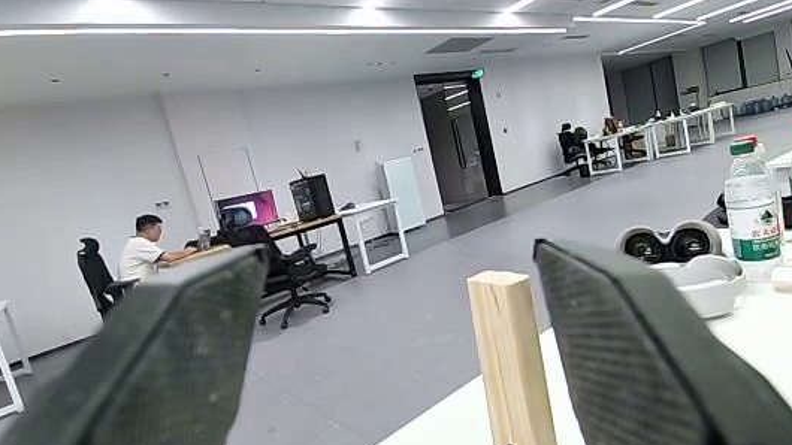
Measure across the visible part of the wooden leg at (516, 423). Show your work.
Real size ≈ 3.0 cm
Edges: (492, 428), (552, 418)
Apparent size = √((552 - 492)² + (428 - 418)²) = 61 px
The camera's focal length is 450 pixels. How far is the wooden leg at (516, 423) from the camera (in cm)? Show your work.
Distance = focal length · real size / apparent size = 450 · 3.0 / 61 = 22.1 cm
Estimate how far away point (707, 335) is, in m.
0.061
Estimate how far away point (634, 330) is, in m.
0.065
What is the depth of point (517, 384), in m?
0.221
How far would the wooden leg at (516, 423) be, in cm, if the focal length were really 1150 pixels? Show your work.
Distance = focal length · real size / apparent size = 1150 · 3.0 / 61 = 56.6 cm
